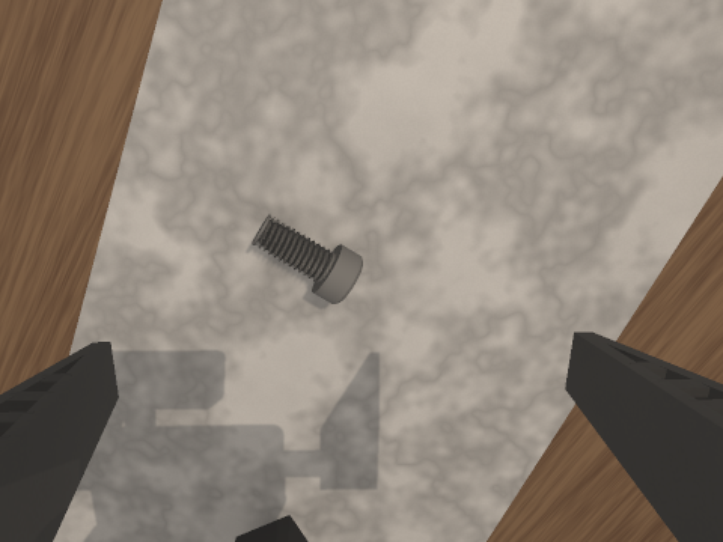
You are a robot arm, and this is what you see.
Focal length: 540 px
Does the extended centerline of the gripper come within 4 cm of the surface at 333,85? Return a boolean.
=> false
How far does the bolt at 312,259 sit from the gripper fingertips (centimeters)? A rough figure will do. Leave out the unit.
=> 10
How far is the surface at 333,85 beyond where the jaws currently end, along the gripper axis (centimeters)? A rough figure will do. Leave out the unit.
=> 12
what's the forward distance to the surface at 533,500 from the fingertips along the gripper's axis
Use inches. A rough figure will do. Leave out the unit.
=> 5
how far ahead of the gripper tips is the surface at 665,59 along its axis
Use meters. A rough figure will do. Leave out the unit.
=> 0.12
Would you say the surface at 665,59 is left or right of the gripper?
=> right
